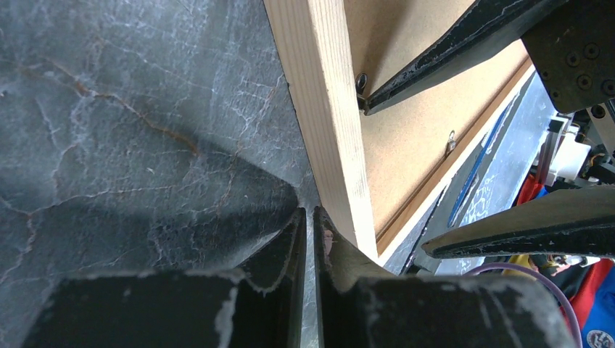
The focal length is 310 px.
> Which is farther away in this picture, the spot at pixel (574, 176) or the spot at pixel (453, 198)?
the spot at pixel (574, 176)
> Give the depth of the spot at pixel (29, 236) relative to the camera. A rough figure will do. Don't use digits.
eight centimetres
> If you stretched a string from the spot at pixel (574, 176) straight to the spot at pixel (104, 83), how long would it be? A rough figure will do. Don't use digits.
one hundred nineteen centimetres
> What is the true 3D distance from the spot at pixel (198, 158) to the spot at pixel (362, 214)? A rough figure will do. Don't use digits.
nine centimetres
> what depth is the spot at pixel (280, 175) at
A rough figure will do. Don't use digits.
thirteen centimetres
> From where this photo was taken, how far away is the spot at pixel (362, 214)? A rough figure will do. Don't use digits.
sixteen centimetres
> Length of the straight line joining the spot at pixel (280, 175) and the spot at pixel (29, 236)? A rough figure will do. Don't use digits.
eight centimetres
